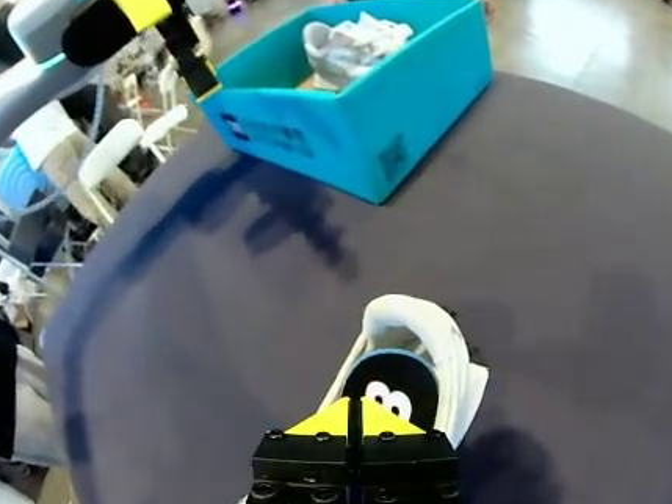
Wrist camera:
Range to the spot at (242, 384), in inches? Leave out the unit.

12

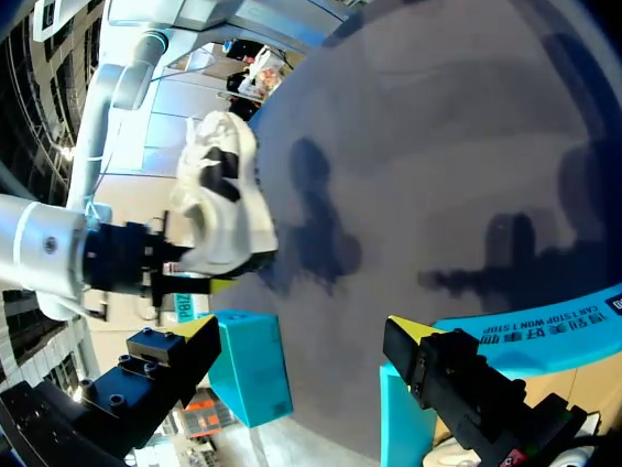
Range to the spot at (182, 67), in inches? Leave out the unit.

86

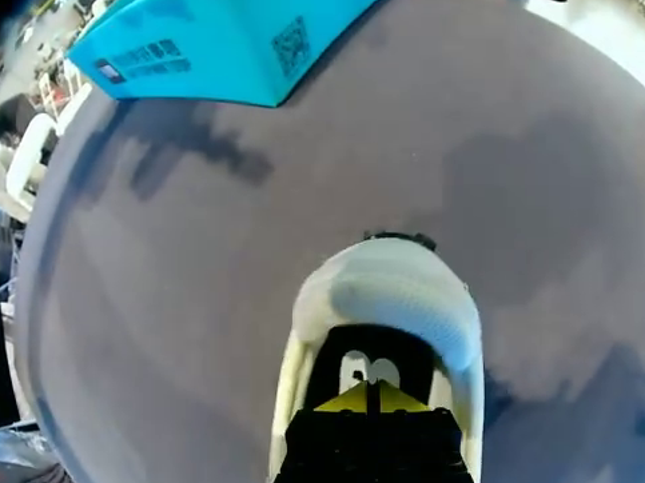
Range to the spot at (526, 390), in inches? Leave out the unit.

5

